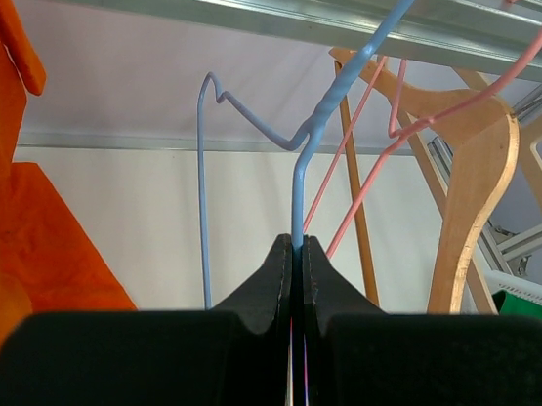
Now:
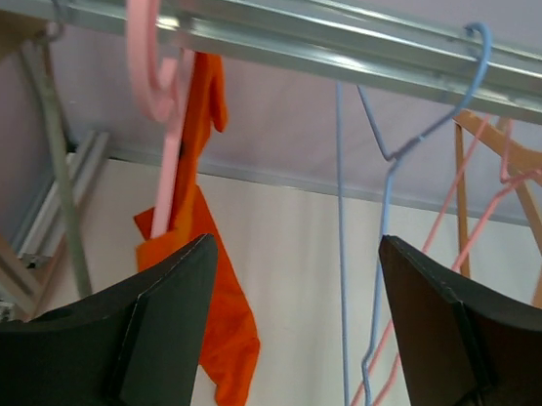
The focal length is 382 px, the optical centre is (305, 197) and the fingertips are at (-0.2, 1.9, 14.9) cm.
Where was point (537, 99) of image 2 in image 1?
[426, 26]
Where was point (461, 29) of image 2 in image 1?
out of view
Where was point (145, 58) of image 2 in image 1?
out of view
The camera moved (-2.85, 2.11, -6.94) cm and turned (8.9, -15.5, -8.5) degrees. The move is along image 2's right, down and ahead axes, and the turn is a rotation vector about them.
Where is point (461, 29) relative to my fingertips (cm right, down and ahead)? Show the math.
In image 1: out of view, so can't triangulate
Depth ~ 19.8 cm
Right of the camera = (x - centre x) * depth / focal length = (461 - 305) * 19.8 / 382 = 8.1 cm
Down from the camera = (y - centre y) * depth / focal length = (29 - 197) * 19.8 / 382 = -8.7 cm
Offset = (right, down, depth) - fingertips = (8.1, -8.7, 19.8) - (-0.2, 1.9, 14.9) = (8.3, -10.6, 4.9) cm
Between the fingers? no
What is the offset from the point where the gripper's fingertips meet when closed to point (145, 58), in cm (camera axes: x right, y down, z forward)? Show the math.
In image 1: out of view, so can't triangulate
Depth ~ 14.1 cm
Right of the camera = (x - centre x) * depth / focal length = (145 - 305) * 14.1 / 382 = -5.9 cm
Down from the camera = (y - centre y) * depth / focal length = (58 - 197) * 14.1 / 382 = -5.1 cm
Offset = (right, down, depth) - fingertips = (-5.9, -5.1, 14.1) - (-0.2, 1.9, 14.9) = (-5.7, -7.0, -0.8) cm
Between the fingers? no
